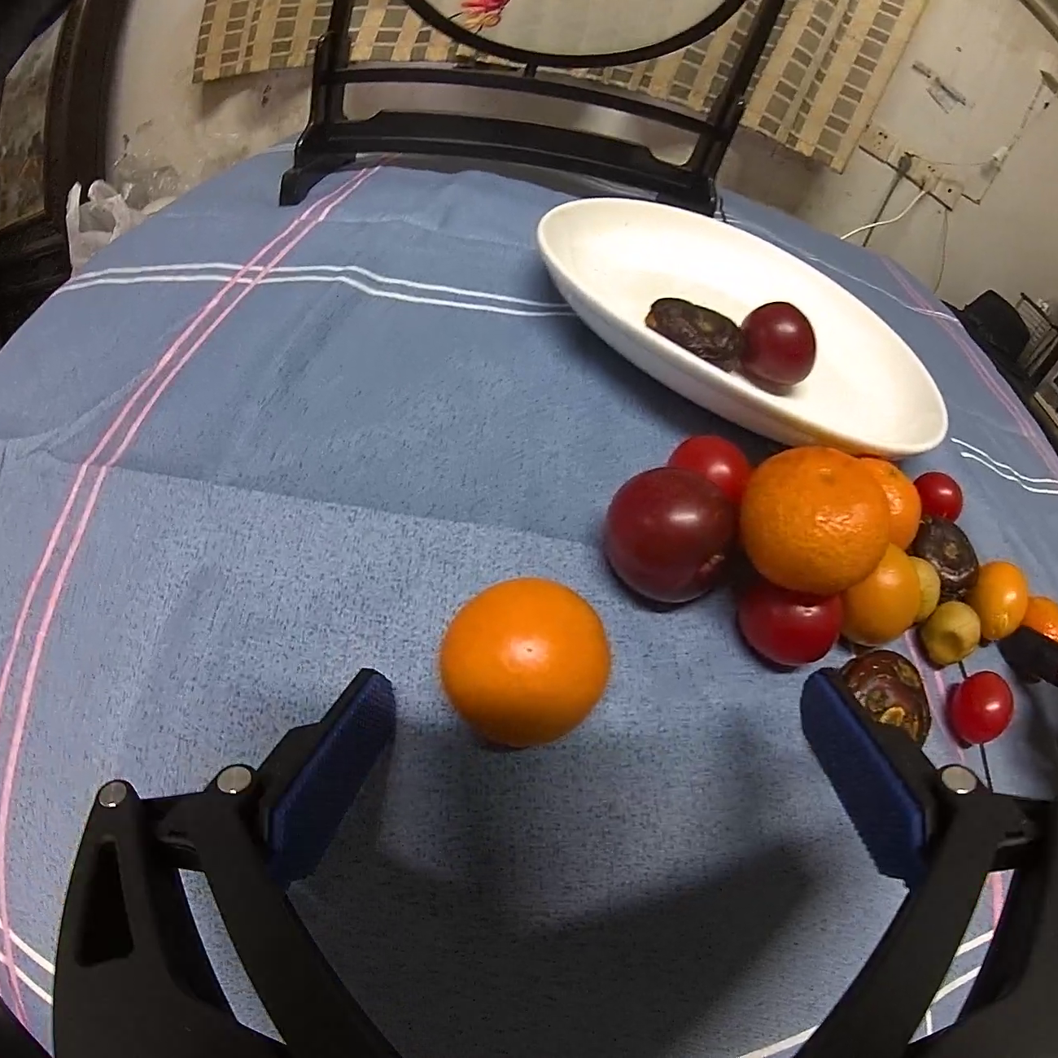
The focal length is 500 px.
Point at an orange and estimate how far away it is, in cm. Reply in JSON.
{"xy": [523, 652], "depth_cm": 9.7}
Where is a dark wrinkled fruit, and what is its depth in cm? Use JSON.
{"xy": [695, 328], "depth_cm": 20.1}
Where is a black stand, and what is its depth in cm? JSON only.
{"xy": [369, 137], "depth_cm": 29.4}
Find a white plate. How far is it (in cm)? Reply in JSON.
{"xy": [614, 255], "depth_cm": 27.9}
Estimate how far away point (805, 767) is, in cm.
13.0
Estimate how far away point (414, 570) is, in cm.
13.5
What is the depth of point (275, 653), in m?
0.11
